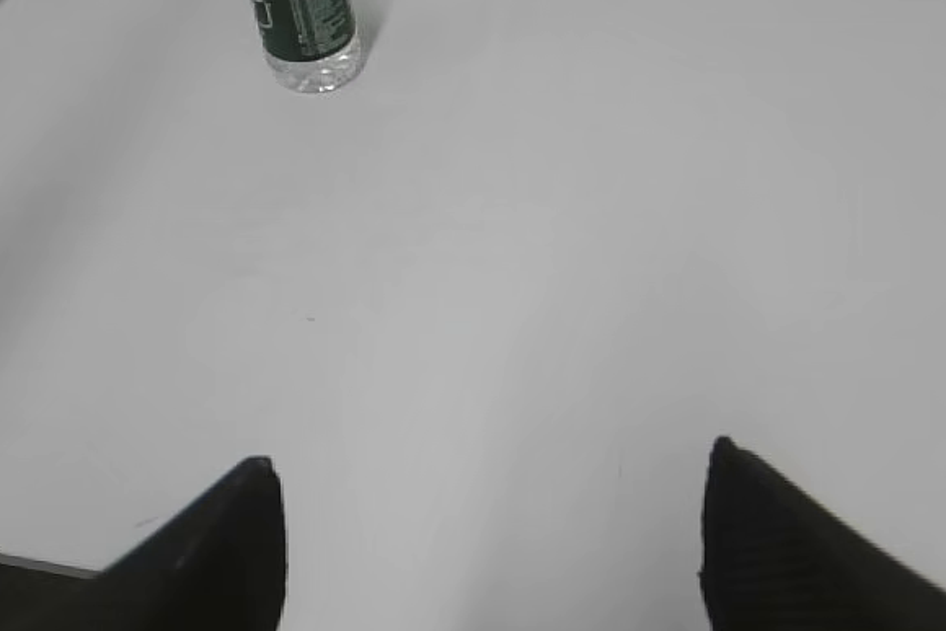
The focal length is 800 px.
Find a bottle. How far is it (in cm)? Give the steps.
Pixel: (304, 8)
Opposite edges: (262, 35), (353, 15)
Apparent size = sqrt((353 - 262)**2 + (35 - 15)**2) = 93 px
Real size ~ 5.6 cm
Distance from the camera = focal length * real size / apparent size = 800 * 5.6 / 93 = 48.2 cm
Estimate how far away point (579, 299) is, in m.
0.422
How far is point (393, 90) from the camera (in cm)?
51.4
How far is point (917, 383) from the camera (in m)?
0.390
